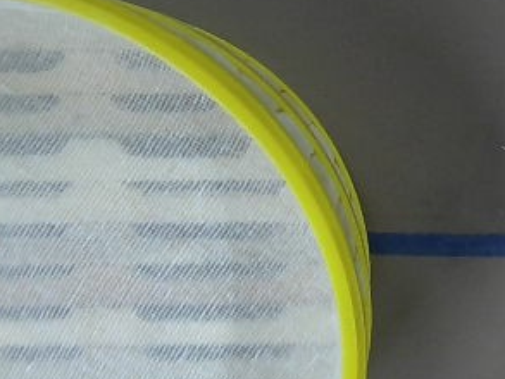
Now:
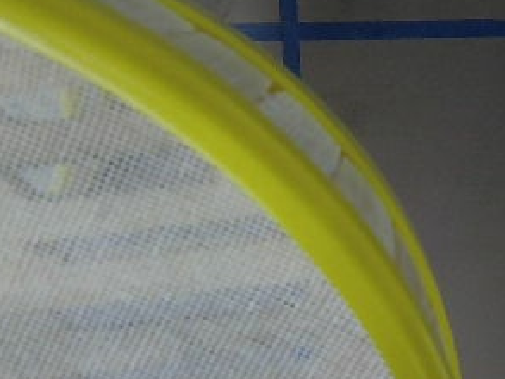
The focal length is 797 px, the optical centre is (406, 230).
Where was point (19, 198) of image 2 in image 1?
moved
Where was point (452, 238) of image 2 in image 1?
out of view
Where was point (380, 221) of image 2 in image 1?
moved
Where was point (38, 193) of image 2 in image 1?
moved
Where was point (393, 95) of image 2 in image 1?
out of view
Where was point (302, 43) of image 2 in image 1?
out of view
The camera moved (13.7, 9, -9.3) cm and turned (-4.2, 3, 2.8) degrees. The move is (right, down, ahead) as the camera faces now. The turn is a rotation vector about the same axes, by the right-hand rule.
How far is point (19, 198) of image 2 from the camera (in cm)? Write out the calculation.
In image 1: it moved, so can't triangulate
Depth ~ 14.9 cm
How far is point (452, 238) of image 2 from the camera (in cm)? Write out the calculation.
In image 1: out of view, so can't triangulate
Depth ~ 48.5 cm
